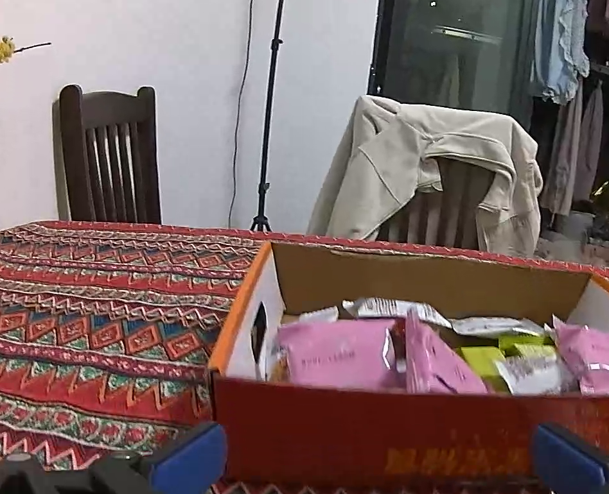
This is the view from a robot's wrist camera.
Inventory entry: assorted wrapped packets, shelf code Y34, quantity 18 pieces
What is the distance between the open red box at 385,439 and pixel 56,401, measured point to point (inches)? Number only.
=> 8.8
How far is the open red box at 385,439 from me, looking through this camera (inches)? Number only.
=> 8.7
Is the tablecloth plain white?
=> No, it is mostly red with colourful patterned bands.
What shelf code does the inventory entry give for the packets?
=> Shelf code Y34
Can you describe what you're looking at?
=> An open box of small wrapped packets sits on a table with a patterned red cloth, with two chairs, a thin black stand and some hanging clothes behind it.
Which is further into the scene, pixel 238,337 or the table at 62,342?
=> table at 62,342
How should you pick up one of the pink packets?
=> Grip it gently by an edge and lift it straight up, so the wrapper doesn't tear and the contents aren't crushed.
